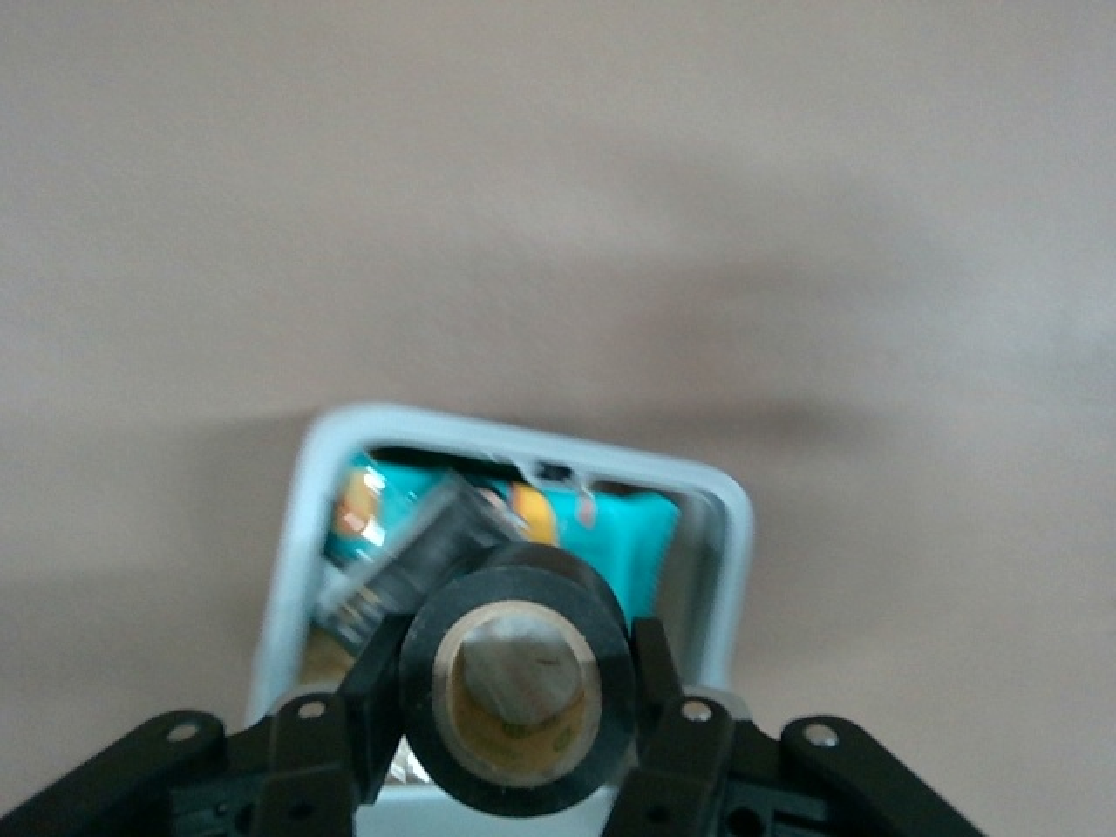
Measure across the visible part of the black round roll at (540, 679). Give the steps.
Actual size ≈ 4.8 cm
Edge pixels: (400, 679), (633, 679)
Size in pixels = 633 − 400 = 233 px
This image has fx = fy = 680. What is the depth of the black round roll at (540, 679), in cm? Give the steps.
Distance = focal length × actual size / size in pixels = 680 × 4.8 / 233 = 14.0 cm
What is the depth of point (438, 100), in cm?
29.6
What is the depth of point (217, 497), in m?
0.275
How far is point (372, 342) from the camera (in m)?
0.293
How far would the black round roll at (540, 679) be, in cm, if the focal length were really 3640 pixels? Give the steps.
Distance = focal length × actual size / size in pixels = 3640 × 4.8 / 233 = 75.0 cm
